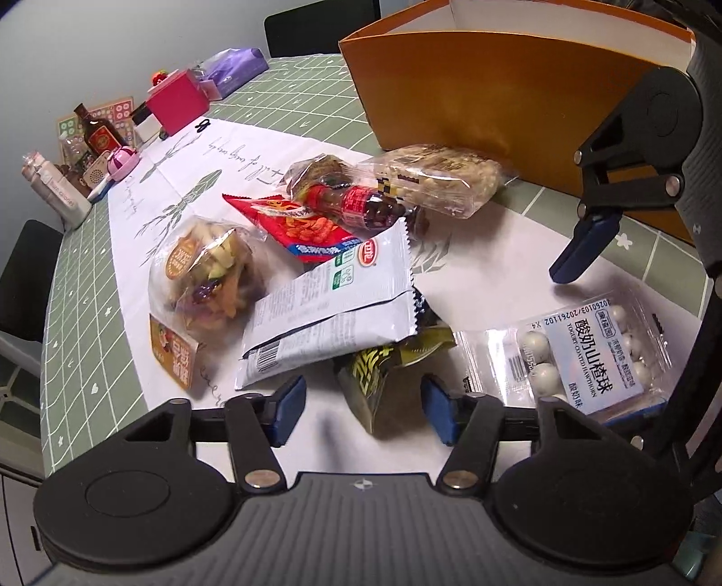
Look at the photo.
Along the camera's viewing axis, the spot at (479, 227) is 0.21 m out.
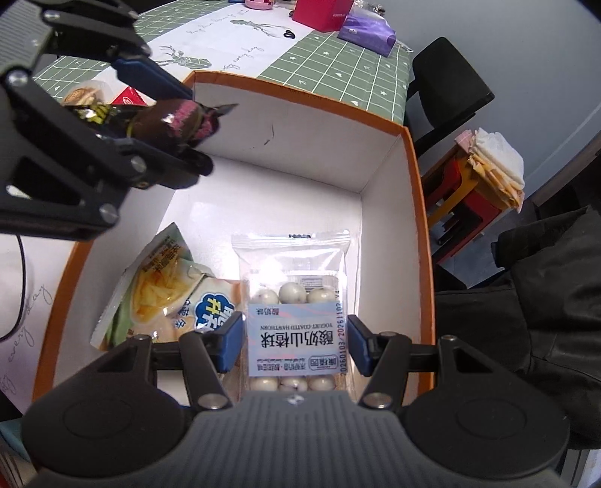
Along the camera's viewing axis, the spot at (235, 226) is 0.27 m out.
